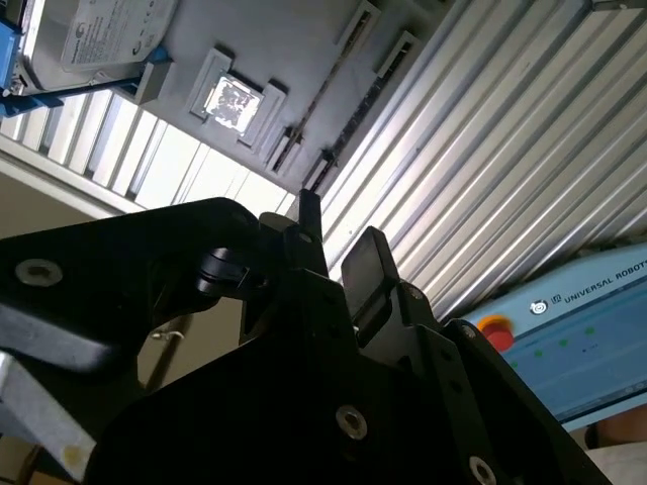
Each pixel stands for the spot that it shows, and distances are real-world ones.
[INFO] distance point [463, 68] to point [497, 140]: 7 centimetres
[INFO] camera-to-point [497, 140] distance: 34 centimetres
[INFO] depth of point [23, 18]: 17 centimetres
[INFO] point [435, 63] camera depth: 32 centimetres
[INFO] point [627, 41] observed depth: 31 centimetres
[INFO] sensor-to-point [125, 79] distance: 28 centimetres
[INFO] point [329, 169] z-depth: 33 centimetres
[INFO] point [463, 68] depth (from camera): 32 centimetres
